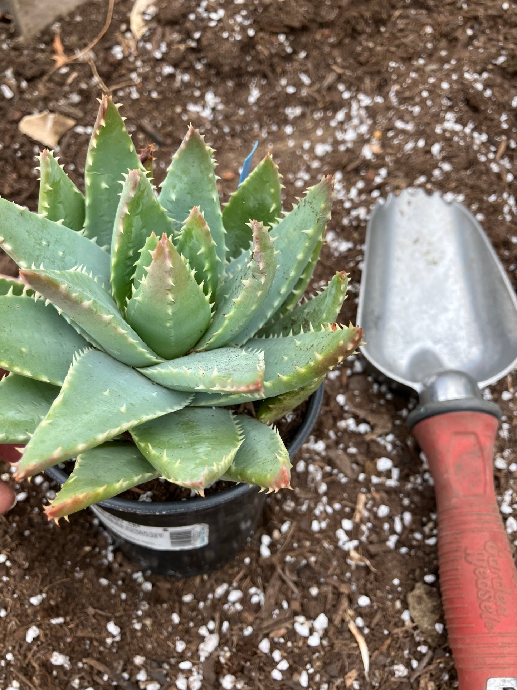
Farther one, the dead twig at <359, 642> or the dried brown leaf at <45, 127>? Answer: The dried brown leaf sits farther back.
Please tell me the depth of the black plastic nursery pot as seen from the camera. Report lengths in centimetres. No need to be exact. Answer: Estimated at 32 cm.
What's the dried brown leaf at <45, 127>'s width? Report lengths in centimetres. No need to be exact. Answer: My estimate is 2 cm.
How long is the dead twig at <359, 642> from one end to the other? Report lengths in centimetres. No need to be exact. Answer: That's around 3 cm.
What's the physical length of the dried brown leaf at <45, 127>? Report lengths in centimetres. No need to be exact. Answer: 3 cm.
